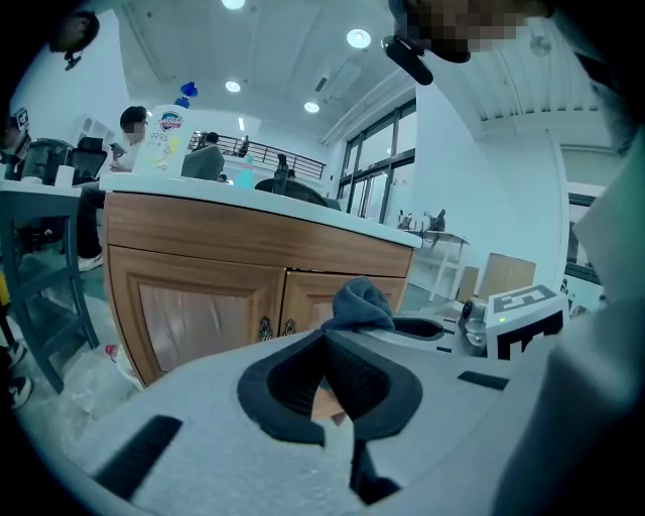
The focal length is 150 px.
the depth at the surface at (420, 175)?
=> I'd say 2.36 m.
the depth at the surface at (356, 162)?
=> I'd say 4.73 m.
the depth at the surface at (450, 177)?
=> I'd say 1.83 m.
the depth at the surface at (441, 271)?
=> I'd say 1.41 m.
the depth at the surface at (281, 335)?
=> I'd say 0.23 m.
the depth at the surface at (334, 187)?
=> I'd say 5.59 m.
